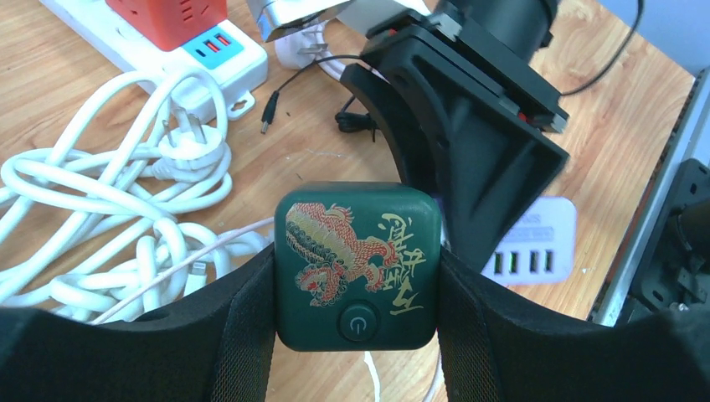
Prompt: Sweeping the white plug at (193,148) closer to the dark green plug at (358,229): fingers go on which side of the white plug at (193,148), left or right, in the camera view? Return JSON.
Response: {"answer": "left"}

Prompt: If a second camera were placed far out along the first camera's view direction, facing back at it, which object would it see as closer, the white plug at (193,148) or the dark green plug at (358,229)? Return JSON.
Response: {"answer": "the white plug"}

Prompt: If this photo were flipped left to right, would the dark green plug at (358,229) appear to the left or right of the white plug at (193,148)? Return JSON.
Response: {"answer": "left"}

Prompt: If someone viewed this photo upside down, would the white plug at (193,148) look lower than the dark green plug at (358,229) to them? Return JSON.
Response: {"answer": "yes"}

